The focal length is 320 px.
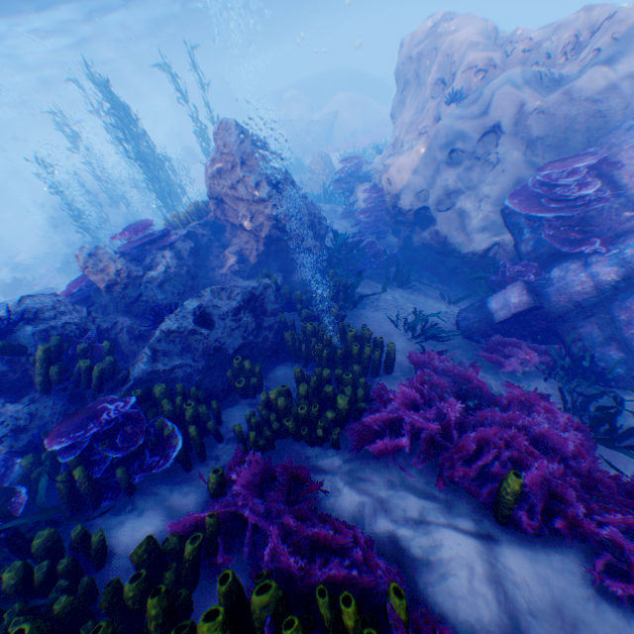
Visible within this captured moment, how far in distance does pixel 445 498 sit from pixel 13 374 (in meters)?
6.07

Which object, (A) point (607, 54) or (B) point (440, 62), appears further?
(B) point (440, 62)

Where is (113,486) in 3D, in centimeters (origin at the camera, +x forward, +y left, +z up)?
(380, 244, -204)

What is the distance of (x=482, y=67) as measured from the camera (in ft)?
31.4

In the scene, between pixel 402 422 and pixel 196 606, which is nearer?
pixel 196 606

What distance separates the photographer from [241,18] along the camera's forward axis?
103ft

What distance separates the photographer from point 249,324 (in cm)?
570

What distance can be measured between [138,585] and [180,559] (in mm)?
509

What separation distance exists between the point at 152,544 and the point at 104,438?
1.59 metres

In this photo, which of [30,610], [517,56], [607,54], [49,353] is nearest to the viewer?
[30,610]

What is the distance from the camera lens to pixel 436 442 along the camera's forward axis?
3.88 meters

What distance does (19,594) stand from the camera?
2592mm

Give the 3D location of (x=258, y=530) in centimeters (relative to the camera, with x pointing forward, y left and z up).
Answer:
(317, 59, -213)

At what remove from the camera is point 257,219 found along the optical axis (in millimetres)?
8023

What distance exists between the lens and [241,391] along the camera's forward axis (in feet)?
17.0

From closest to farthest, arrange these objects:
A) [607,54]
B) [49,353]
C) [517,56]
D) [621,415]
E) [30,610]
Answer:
[30,610] < [49,353] < [621,415] < [607,54] < [517,56]

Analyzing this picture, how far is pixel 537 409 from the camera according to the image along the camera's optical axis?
4320mm

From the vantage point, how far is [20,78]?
2609 centimetres

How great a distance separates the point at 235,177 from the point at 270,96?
4235cm

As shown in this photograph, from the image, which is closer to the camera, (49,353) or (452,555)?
(452,555)

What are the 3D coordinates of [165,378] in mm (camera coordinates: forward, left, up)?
(4812, 2293, -940)

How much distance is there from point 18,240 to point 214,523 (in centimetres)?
5321

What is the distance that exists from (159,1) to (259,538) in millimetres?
31781
